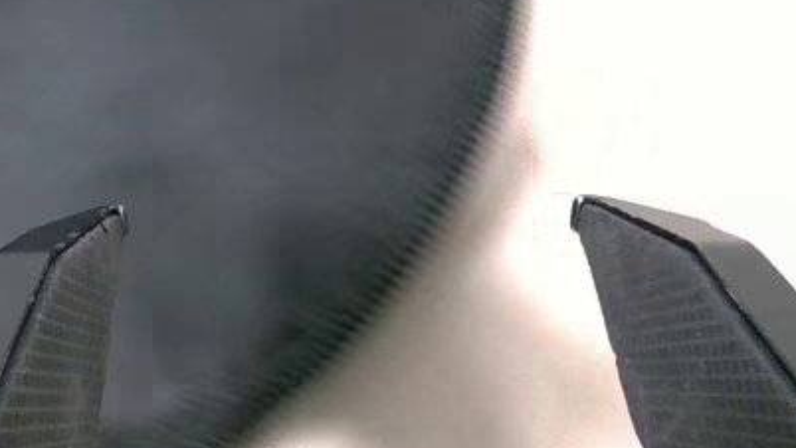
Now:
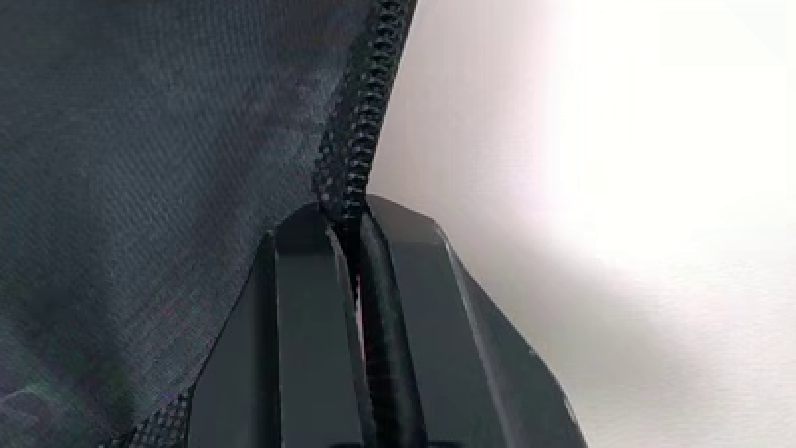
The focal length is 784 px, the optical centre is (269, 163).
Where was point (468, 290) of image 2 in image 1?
on the gripper
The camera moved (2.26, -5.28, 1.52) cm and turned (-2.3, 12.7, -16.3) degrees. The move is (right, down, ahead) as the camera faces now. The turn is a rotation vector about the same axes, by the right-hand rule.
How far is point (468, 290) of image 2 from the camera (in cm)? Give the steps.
Match in image 1: it moves with the camera, so can't triangulate
Depth by eye: about 7.4 cm
